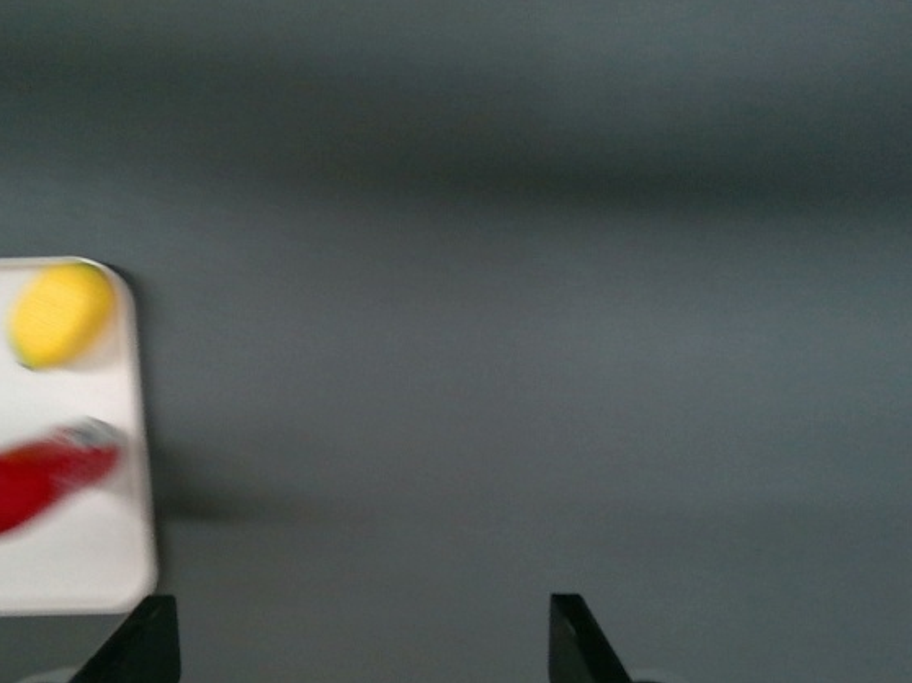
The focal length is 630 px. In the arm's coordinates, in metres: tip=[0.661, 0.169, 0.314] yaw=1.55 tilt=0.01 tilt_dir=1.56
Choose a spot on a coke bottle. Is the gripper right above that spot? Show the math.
Coke bottle: at (2, 491)
Where the gripper would land: (379, 406)
Error right in the image ≈ -0.213 m
Error up in the image ≈ -0.025 m
Image right, in the arm's axes = (cos(yaw), sin(yaw)) = (cos(1.55), sin(1.55)) = (0.021, 1.000)
Image up, in the arm's axes = (-sin(yaw), cos(yaw)) = (-1.000, 0.021)
Move = error right × image right + error up × image up = -0.213 × (0.021, 1.000) + (-0.025) × (-1.000, 0.021) = (0.021, -0.214) m
New position = tip + move = (0.661, 0.169) + (0.021, -0.214) = (0.682, -0.045) m
Length of the move = √(0.021² + (-0.214)²) = 0.215 m
Lined up (within 0.02 m)? 0.215 ≥ 0.02, so no
